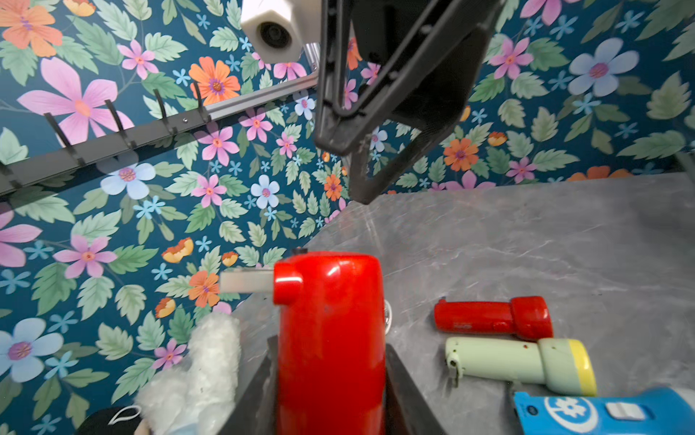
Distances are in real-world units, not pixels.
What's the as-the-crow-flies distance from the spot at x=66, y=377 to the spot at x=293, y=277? 23.6 in.
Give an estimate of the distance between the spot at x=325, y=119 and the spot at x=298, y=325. 2.9 in.
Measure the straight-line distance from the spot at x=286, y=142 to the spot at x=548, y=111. 25.0 in.
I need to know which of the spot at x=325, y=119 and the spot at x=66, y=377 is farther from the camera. The spot at x=66, y=377.
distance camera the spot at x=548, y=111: 20.7 in.
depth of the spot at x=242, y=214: 24.5 in.
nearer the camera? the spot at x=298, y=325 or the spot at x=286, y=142 The spot at x=298, y=325.
